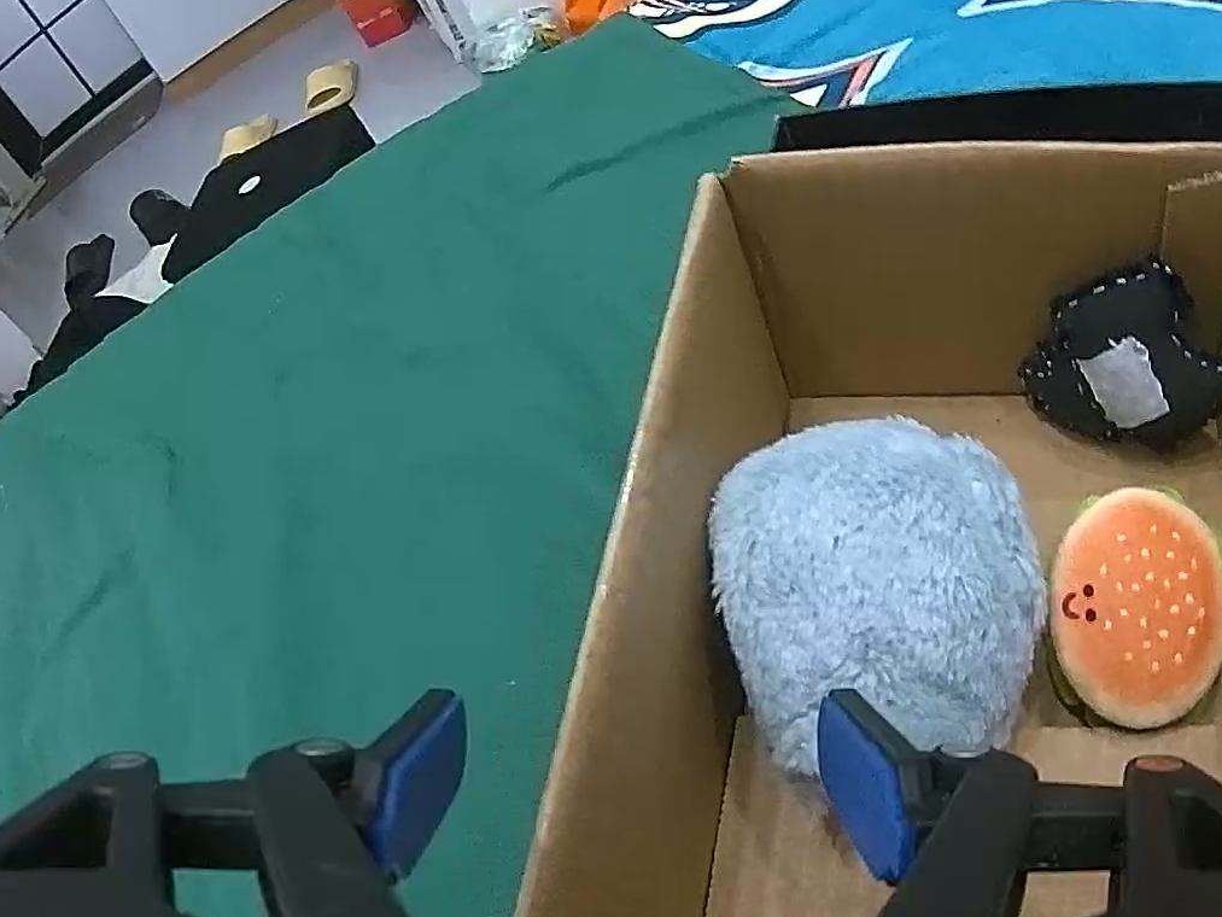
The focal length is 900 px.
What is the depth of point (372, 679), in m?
0.303
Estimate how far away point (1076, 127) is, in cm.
30.2
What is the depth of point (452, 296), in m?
0.409
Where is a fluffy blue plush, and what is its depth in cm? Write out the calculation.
Pixel: (872, 552)
Endpoints: (720, 613), (1039, 570)
Span in pixels = √((1039 - 720)² + (613 - 570)²) = 322 px
True span ≈ 6.5 cm
Depth = focal length × true span / span in pixels = 900 × 6.5 / 322 = 18.2 cm
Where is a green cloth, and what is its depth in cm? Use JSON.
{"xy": [329, 486], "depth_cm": 36.7}
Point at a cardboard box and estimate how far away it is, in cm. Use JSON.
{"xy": [880, 279], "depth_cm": 23.4}
